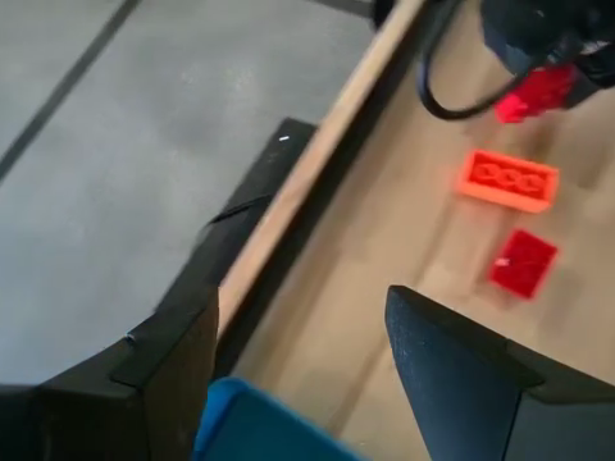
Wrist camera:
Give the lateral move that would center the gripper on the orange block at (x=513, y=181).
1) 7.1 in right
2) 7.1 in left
1)
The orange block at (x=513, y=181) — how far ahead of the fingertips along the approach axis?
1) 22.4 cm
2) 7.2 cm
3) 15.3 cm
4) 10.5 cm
1)
